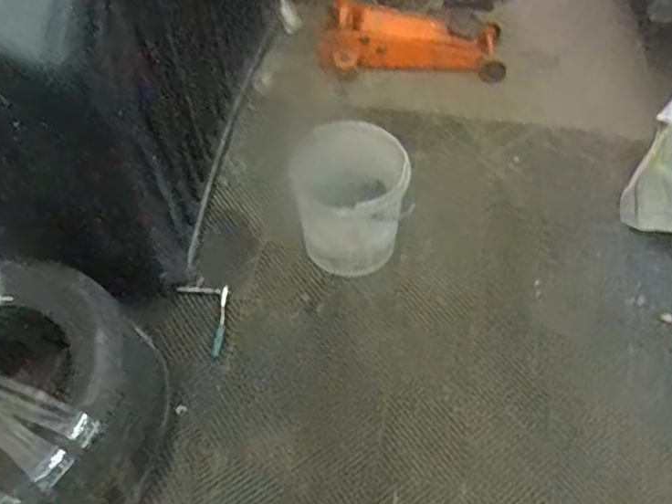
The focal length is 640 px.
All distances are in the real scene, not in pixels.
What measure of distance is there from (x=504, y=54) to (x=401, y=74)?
1.212 ft

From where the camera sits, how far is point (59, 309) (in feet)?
4.80

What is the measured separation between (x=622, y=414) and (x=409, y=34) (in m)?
1.38

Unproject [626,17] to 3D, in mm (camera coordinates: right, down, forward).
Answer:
(997, -803, 2165)

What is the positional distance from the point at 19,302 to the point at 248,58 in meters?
1.17

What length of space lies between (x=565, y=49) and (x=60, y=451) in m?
1.94

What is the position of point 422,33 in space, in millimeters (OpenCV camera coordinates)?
(295, -748, 2192)

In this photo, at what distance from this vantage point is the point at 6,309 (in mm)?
1383

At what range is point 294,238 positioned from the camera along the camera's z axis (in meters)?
1.73

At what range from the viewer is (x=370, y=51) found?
2.16m

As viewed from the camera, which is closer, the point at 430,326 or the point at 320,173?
the point at 320,173

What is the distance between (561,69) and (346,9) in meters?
0.77

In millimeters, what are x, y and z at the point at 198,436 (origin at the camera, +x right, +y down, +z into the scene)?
(-321, 434, 1527)

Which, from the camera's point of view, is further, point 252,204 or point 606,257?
point 252,204

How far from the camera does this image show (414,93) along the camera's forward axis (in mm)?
2220

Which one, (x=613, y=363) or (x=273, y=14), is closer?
(x=613, y=363)

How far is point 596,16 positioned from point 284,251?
4.591 ft

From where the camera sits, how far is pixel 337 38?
2131mm

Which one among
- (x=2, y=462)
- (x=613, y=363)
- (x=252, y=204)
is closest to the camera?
(x=2, y=462)

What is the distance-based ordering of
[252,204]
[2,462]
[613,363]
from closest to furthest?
1. [2,462]
2. [613,363]
3. [252,204]

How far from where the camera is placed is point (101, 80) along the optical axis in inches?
58.61

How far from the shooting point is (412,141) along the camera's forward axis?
2.09 metres

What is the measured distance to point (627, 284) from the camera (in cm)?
171.4
